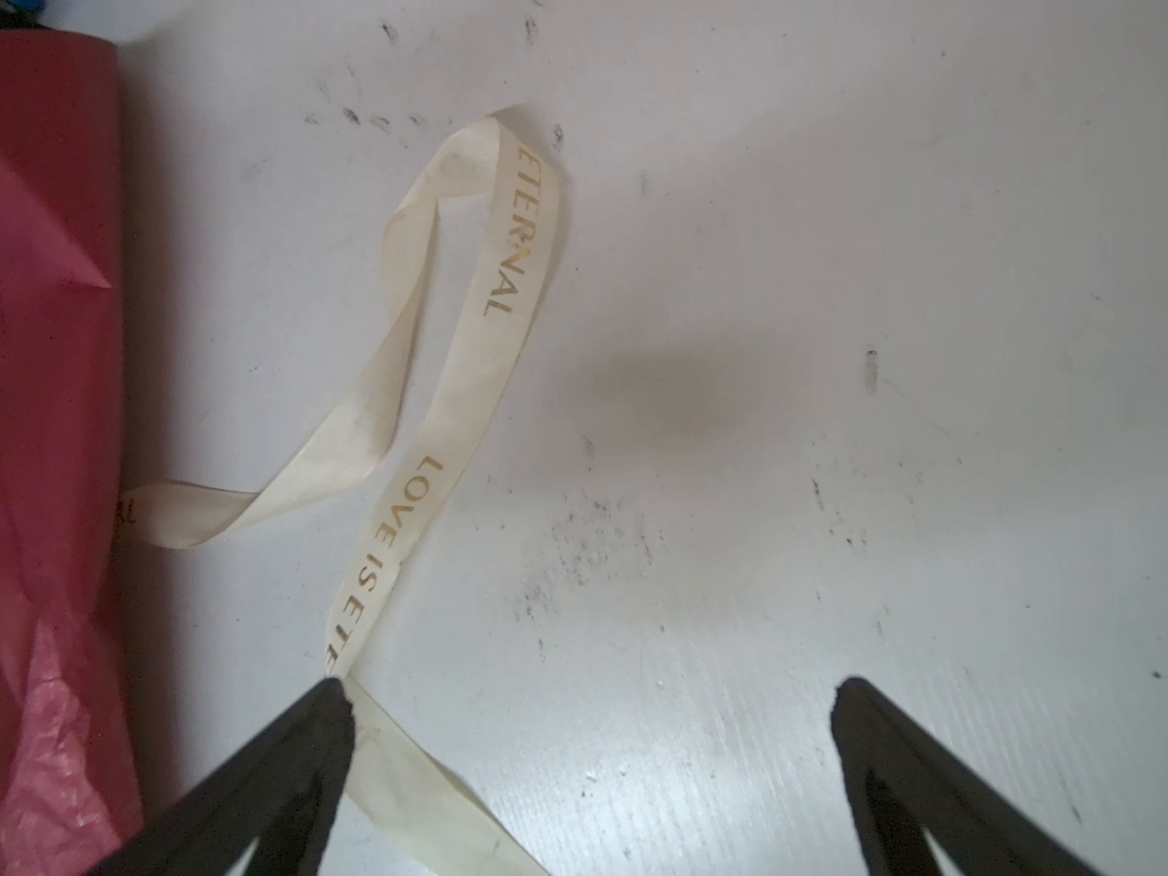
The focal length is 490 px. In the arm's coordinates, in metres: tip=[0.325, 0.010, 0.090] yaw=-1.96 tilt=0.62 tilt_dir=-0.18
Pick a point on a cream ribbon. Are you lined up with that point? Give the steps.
Cream ribbon: at (413, 798)
Going straight down, the gripper lands at: (620, 614)
Gap right in the image ≈ -0.077 m
Gap up in the image ≈ -0.063 m
Image right, in the arm's axes = (cos(yaw), sin(yaw)) = (cos(-1.96), sin(-1.96)) = (-0.379, -0.925)
Image up, in the arm's axes = (-sin(yaw), cos(yaw)) = (0.925, -0.379)
Move = gap right · image right + gap up · image up = -0.077 · (-0.379, -0.925) + (-0.063) · (0.925, -0.379) = (-0.029, 0.095) m
Target = tip + move = (0.325, 0.010) + (-0.029, 0.095) = (0.296, 0.105) m
Length of the move = √((-0.029)² + 0.095²) = 0.099 m
Lined up (within 0.02 m)? 0.099 ≥ 0.02, so no
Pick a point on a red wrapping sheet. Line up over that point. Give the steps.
Red wrapping sheet: at (39, 333)
Going straight down, the gripper lands at: (620, 614)
Gap right in the image ≈ -0.198 m
Gap up in the image ≈ 0.092 m
Image right, in the arm's axes = (cos(yaw), sin(yaw)) = (cos(-1.96), sin(-1.96)) = (-0.379, -0.925)
Image up, in the arm's axes = (-sin(yaw), cos(yaw)) = (0.925, -0.379)
Move = gap right · image right + gap up · image up = -0.198 · (-0.379, -0.925) + 0.092 · (0.925, -0.379) = (0.160, 0.148) m
Target = tip + move = (0.325, 0.010) + (0.160, 0.148) = (0.485, 0.158) m
Length of the move = √(0.160² + 0.148²) = 0.218 m
Already lined up (within 0.02 m)? 0.218 ≥ 0.02, so no
